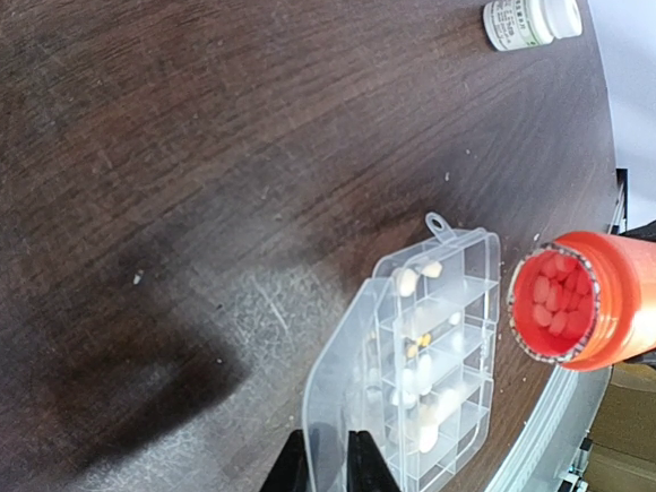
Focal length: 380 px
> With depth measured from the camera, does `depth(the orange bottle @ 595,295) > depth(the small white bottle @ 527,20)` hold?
No.
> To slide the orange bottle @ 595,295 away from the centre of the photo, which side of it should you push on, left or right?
Left.
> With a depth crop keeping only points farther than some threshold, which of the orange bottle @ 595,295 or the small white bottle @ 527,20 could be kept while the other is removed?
The small white bottle.
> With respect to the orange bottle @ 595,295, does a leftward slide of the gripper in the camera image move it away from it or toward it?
Away from it.
